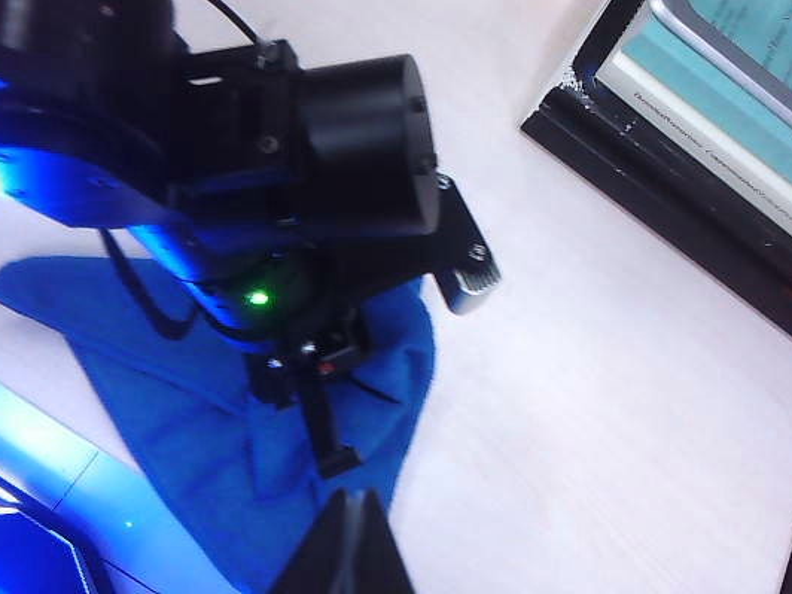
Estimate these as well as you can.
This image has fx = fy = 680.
Prompt: Moving forward 34 centimetres along where it's aimed, does the hand stay short of the rag at column 171, row 417? Answer in JSON.
Response: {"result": false}

Prompt: Would lining up on the rag at column 171, row 417 mean heading right? Answer in JSON.
Response: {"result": false}

